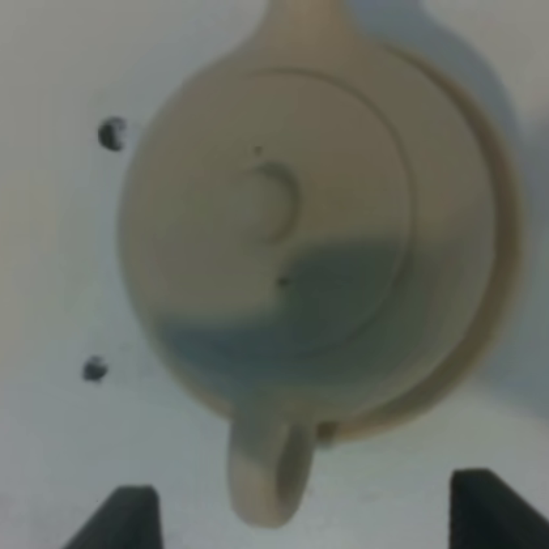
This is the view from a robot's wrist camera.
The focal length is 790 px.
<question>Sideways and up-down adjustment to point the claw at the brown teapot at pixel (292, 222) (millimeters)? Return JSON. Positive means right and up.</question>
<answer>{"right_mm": 4, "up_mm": 30}</answer>
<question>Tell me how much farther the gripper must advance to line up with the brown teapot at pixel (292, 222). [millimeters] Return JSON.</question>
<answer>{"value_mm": 53}</answer>
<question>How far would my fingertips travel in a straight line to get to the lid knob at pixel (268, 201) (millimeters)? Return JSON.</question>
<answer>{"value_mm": 65}</answer>
